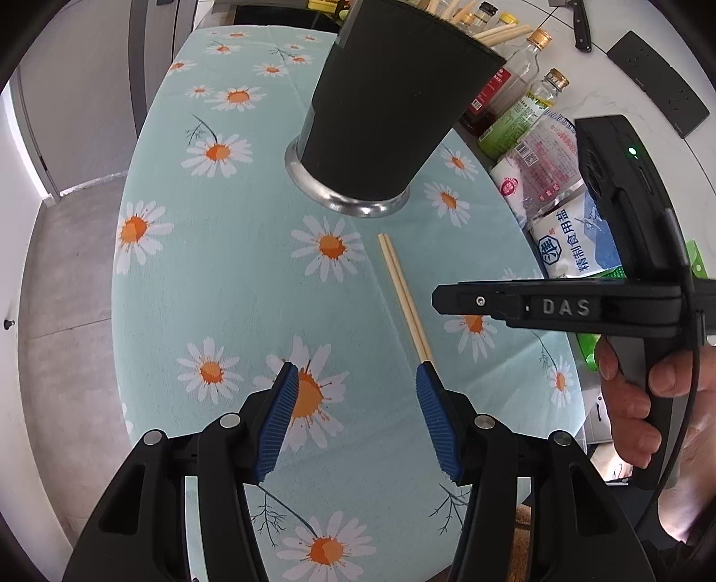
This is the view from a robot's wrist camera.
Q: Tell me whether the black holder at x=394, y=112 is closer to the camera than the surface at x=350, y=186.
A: Yes
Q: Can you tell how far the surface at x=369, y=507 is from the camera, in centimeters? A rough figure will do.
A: 14 centimeters or so.
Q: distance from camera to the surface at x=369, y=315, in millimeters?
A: Depth: 186 millimeters.
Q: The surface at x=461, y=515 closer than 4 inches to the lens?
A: No
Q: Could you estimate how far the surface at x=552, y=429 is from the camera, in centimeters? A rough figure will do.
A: Approximately 22 centimeters.
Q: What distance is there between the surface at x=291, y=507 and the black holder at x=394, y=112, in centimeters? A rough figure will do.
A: 24 centimeters
